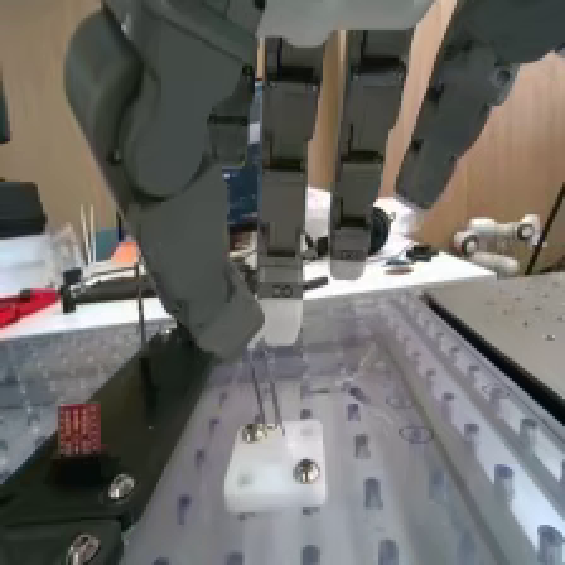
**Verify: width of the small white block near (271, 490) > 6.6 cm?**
no

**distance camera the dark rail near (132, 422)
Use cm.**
Around 18.3 cm.

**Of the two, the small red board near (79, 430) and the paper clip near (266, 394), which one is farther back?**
The paper clip, I'd say.

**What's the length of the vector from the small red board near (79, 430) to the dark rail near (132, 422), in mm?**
Straight line: 31 mm.

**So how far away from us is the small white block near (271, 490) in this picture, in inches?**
Estimated at 5.1 in.

